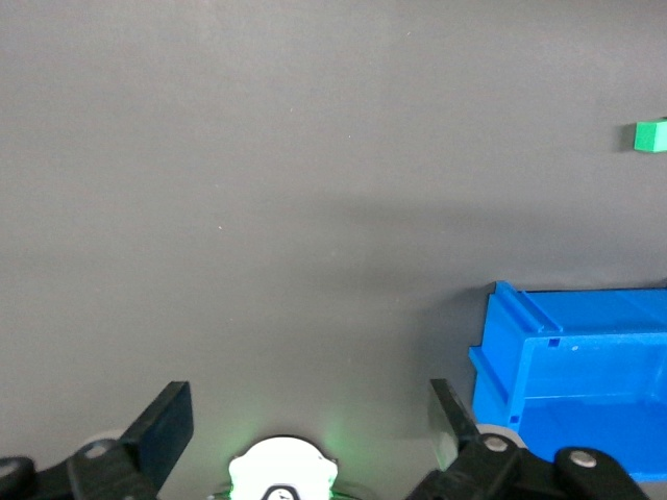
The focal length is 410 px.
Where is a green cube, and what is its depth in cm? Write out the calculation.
Location: (651, 132)
Opposite edges: (650, 122), (650, 151)
Apparent span = 151 - 122 = 29 px
True span ≈ 3.6 cm
Depth = focal length * true span / apparent span = 410 * 3.6 / 29 = 50.9 cm
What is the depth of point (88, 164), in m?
0.513
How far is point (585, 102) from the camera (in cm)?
50.7
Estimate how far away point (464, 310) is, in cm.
61.5
